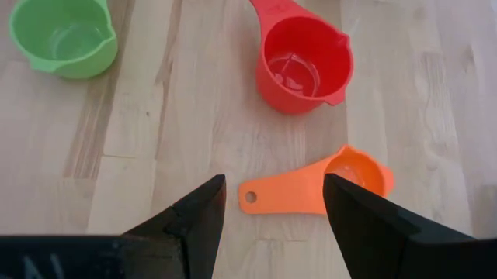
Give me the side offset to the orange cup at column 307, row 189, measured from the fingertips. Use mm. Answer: right: 39 mm
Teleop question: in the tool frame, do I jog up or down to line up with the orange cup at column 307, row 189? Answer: down
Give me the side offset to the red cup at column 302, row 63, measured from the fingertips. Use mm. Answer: right: 45 mm
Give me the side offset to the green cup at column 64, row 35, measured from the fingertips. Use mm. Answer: left: 184 mm
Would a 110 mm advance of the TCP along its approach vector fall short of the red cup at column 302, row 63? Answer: yes
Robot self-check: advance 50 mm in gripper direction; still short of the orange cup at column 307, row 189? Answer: yes
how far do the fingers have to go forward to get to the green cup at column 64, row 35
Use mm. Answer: about 153 mm
